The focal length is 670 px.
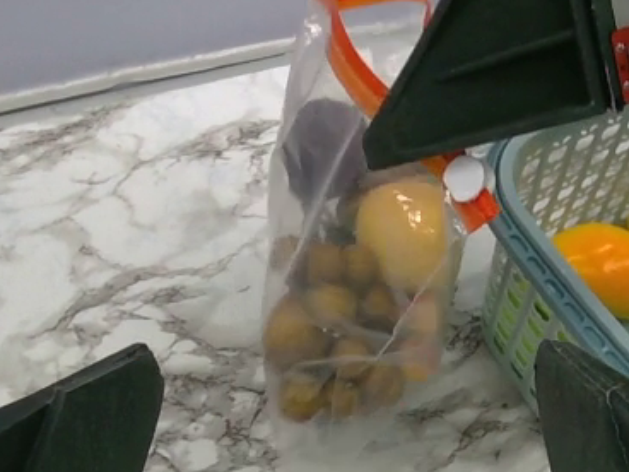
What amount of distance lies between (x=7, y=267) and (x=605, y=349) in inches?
17.18

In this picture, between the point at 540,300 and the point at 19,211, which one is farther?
the point at 19,211

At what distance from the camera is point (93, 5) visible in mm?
606

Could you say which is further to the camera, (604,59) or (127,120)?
(127,120)

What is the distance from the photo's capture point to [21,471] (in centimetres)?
9.3

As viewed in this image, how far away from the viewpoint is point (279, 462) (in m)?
0.438

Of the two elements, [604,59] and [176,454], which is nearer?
[604,59]

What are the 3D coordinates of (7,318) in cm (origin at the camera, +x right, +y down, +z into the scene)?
(-22.2, 6.1, 50.4)

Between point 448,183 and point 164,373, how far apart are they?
318mm

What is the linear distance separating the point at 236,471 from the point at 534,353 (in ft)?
0.676

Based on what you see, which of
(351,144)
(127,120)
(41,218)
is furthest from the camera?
(127,120)

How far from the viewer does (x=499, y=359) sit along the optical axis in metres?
0.462

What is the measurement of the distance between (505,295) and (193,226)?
0.264m

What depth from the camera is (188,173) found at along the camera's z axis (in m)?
0.584

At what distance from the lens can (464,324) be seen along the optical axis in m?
0.496

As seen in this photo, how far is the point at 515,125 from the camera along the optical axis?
20.2cm

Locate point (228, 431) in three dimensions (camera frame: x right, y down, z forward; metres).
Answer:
(-0.058, 0.132, 0.451)

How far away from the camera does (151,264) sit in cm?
53.1

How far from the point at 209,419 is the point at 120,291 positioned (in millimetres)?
126

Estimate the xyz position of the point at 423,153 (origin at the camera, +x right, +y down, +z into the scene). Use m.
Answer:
(0.036, -0.027, 0.220)

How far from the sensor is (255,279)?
0.521m

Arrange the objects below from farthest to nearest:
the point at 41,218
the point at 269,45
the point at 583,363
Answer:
the point at 269,45
the point at 41,218
the point at 583,363

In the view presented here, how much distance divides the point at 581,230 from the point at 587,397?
391 millimetres
